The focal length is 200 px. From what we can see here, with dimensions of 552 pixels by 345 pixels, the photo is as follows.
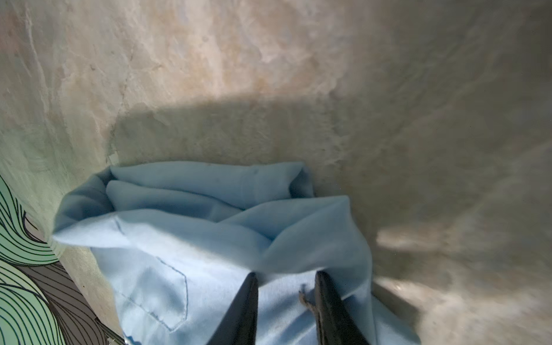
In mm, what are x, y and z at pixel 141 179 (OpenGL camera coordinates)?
(-87, -4, -132)

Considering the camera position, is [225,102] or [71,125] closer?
[225,102]

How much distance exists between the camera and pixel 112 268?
15.6 cm

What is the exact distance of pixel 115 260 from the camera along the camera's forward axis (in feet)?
0.497

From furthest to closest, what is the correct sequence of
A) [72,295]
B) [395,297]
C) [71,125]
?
[72,295]
[71,125]
[395,297]

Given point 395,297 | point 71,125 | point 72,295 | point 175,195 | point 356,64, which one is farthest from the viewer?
point 72,295

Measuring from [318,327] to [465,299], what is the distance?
0.057 metres

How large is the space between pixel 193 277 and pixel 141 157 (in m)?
0.089

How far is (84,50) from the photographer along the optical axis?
0.132m

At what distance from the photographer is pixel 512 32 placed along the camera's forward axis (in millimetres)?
44

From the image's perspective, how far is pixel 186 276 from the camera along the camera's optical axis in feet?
0.411

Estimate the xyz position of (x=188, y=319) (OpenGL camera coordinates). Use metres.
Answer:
(-0.059, -0.092, -0.136)

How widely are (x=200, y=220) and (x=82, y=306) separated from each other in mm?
800

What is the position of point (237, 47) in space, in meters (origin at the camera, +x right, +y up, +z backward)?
(-0.015, 0.047, -0.080)

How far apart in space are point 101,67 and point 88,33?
18mm

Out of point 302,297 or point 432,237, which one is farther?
point 302,297

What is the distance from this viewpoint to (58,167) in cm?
24.6

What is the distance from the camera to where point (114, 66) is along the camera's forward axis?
0.406 ft

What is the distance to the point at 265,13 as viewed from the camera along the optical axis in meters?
0.070

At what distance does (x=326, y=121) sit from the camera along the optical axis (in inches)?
2.91

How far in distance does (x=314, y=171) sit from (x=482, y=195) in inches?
2.15

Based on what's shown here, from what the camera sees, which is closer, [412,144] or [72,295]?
[412,144]
